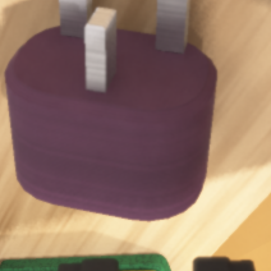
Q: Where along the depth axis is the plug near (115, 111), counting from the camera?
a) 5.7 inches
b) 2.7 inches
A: a
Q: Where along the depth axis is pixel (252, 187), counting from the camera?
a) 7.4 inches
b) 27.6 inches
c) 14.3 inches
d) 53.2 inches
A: a
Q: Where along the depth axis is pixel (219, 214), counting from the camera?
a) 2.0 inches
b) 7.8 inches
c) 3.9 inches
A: b
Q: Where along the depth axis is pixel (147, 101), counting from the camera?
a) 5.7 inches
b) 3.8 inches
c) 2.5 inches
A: a
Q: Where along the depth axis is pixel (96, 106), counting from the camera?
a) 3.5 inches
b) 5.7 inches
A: b
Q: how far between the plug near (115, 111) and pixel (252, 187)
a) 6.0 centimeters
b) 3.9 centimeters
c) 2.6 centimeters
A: a
